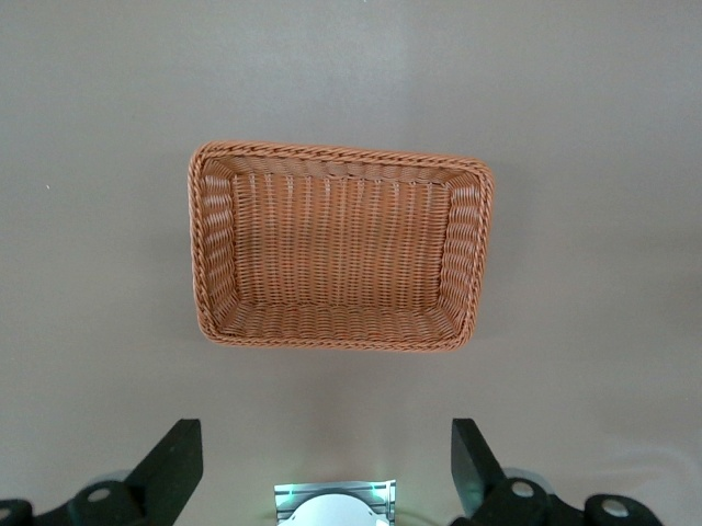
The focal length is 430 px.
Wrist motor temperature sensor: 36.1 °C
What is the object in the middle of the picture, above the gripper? It is a rectangular woven basket.
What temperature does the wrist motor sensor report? The wrist motor sensor reports 36.1 °C.
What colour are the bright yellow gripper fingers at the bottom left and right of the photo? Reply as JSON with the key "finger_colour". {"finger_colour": "black, not bright yellow"}
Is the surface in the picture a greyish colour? Yes, it's greyish.
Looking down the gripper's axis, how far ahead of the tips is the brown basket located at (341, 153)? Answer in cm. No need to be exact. Approx. 32 cm.
